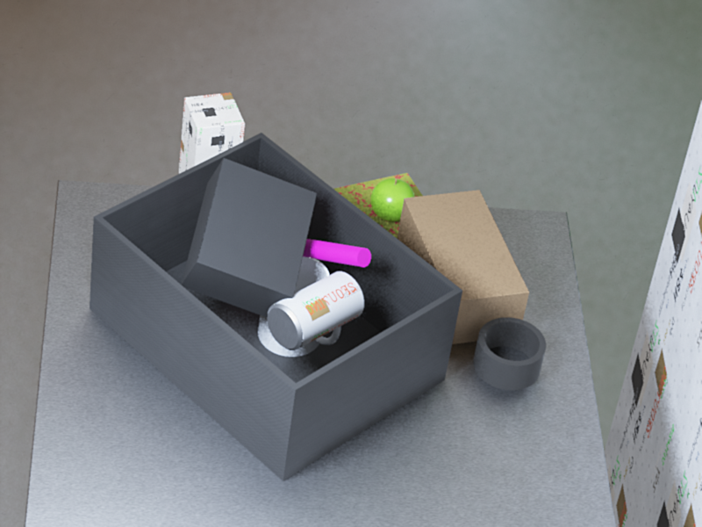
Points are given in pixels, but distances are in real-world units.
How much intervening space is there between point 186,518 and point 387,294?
0.447 meters

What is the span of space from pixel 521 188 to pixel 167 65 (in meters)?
0.803

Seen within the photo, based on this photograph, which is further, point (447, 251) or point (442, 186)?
point (442, 186)

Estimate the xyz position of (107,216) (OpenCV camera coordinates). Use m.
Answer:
(-0.325, -0.063, 2.981)

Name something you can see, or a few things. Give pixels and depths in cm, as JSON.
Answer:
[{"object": "can", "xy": [316, 311], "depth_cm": 290.5}, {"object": "box", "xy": [466, 256], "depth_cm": 312.5}]

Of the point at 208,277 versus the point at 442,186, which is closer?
the point at 208,277

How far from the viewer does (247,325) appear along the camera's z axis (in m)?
3.094

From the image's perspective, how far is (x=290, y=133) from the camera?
4.623 m

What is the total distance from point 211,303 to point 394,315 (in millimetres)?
259

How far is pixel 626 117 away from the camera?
479.0 centimetres

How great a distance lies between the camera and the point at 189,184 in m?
3.074

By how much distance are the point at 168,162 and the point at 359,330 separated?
148.1 centimetres

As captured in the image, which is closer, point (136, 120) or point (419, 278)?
point (419, 278)

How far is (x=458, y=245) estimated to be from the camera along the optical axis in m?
3.140

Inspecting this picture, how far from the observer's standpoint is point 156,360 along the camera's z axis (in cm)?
300.9

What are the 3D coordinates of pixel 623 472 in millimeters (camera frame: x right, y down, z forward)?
(437, 336, 3586)

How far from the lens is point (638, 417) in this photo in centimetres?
350.6

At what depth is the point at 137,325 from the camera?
3.009 metres
